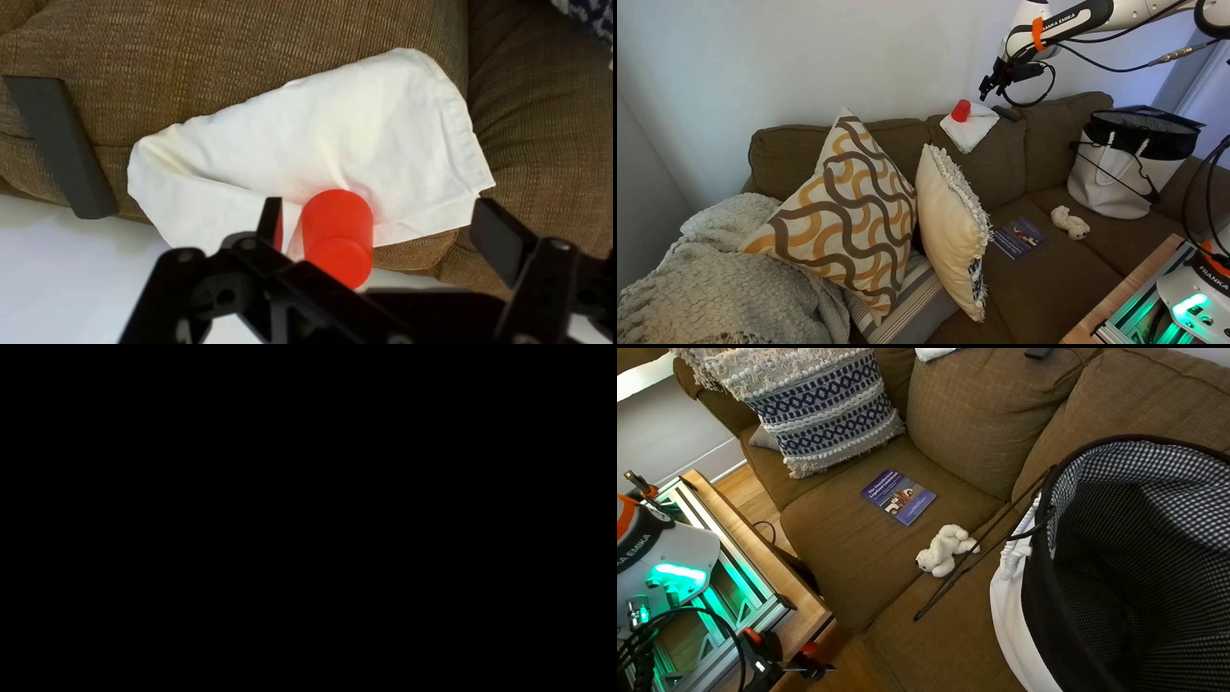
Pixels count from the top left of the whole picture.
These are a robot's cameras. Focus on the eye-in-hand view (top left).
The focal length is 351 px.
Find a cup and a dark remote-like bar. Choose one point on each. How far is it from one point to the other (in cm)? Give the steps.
Cup: at (338, 220), depth ≈ 32.2 cm
Dark remote-like bar: at (62, 143), depth ≈ 34.4 cm
Offset in the image plane ≈ 27.7 cm
Depth offset = 34.4 - 32.2 = 2.2 cm
Distance = √(offset in the image plane² + depth offset²) = √(27.7² + 2.2²) = 27.8 cm
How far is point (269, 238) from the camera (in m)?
0.125
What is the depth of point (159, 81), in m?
0.343
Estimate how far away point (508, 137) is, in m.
0.436
